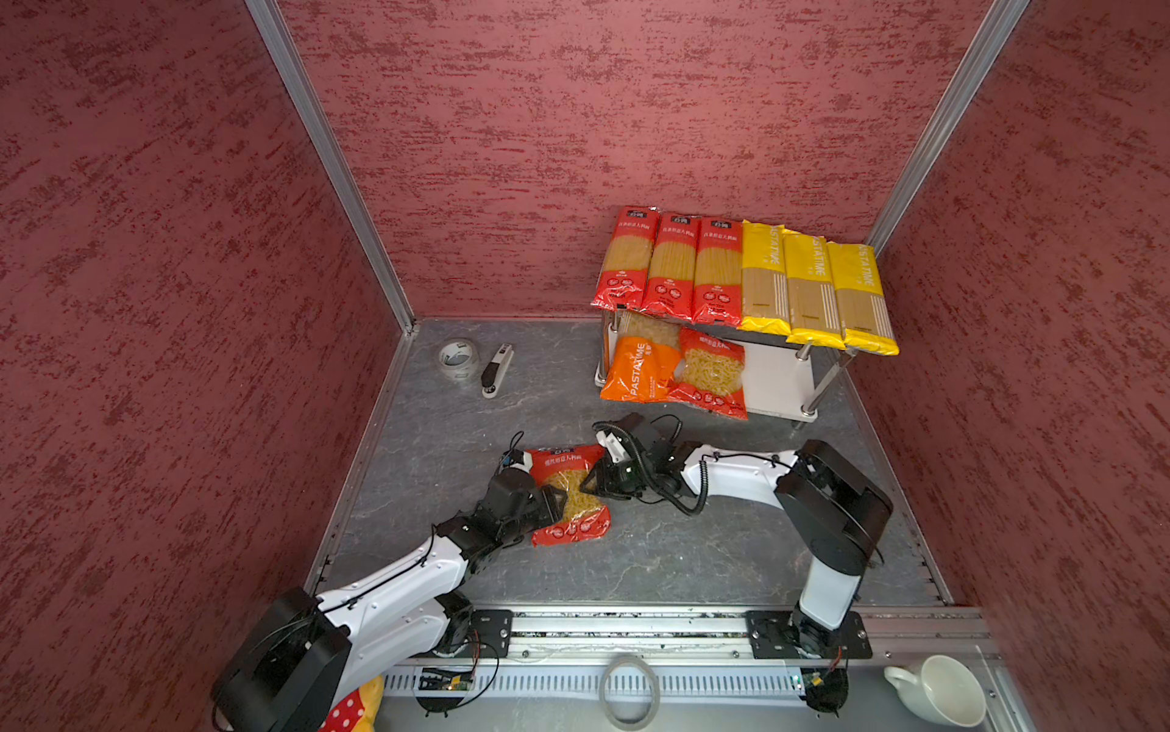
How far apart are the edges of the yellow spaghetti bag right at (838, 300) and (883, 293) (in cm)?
8.0
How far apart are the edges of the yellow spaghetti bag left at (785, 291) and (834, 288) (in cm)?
8.6
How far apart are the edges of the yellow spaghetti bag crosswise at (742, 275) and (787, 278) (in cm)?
7.8
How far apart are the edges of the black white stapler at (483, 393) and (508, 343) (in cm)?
14.4
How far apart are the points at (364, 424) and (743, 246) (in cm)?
94.9
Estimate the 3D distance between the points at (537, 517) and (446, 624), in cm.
20.5
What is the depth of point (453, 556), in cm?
58.6
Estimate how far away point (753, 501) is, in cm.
57.6
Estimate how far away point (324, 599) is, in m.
0.459
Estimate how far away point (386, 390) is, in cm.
114.3
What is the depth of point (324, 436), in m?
0.905
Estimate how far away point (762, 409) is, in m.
0.981
